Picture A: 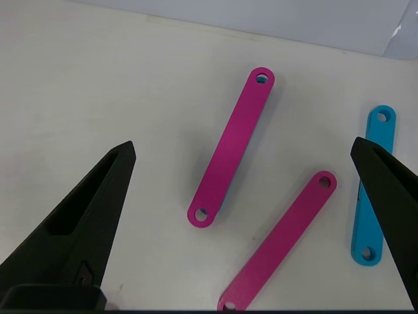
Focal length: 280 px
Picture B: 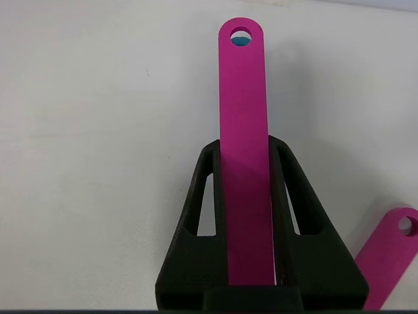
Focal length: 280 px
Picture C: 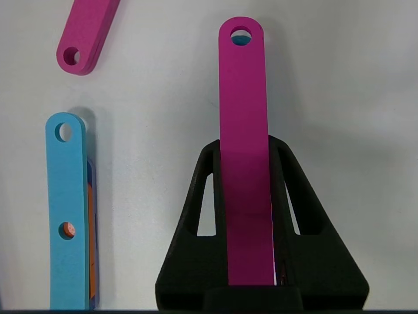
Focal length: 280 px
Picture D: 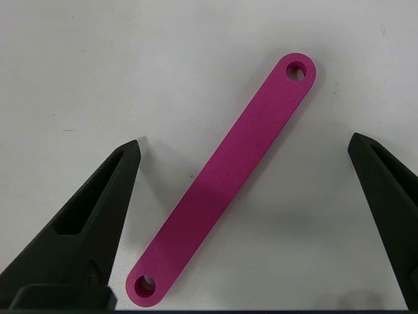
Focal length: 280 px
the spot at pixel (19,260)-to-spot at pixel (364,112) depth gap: 49mm
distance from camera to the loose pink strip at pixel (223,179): 118mm
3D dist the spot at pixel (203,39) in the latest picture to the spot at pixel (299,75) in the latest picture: 47mm
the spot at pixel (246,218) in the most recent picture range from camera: 122mm
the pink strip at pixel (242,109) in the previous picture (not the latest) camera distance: 120mm
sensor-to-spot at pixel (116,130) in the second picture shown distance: 159mm
